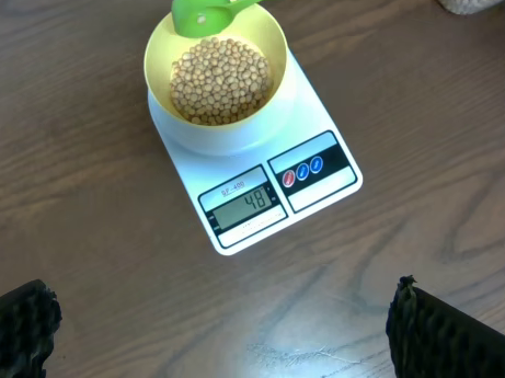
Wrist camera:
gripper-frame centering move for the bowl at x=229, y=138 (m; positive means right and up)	[0.003, -0.030]
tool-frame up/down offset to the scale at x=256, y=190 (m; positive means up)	-0.080
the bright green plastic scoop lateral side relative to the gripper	left
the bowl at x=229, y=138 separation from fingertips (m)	0.223
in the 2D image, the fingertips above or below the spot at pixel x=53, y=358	above
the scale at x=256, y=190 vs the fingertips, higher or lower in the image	higher
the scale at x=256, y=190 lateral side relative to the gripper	right
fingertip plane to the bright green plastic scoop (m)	0.204
